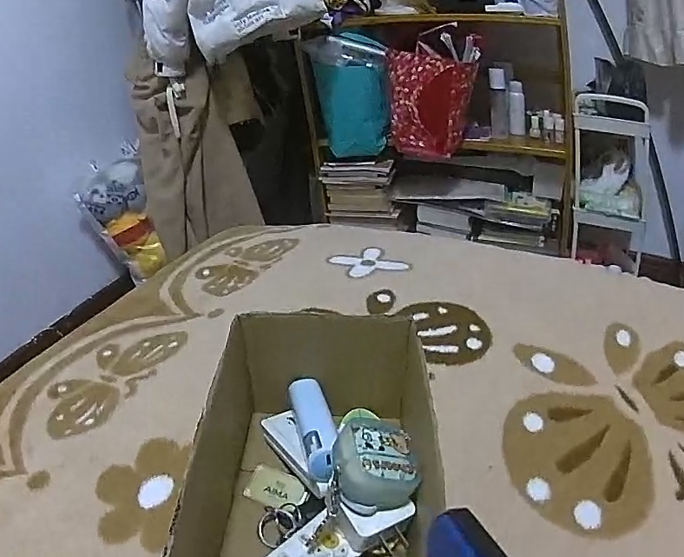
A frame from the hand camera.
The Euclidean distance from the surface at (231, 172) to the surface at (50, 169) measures 49.5 cm.
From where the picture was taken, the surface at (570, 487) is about 38.8 cm away.
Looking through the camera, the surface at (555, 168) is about 128.8 cm away.
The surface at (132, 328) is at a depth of 63.5 cm.
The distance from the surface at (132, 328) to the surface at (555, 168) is 110.4 cm.
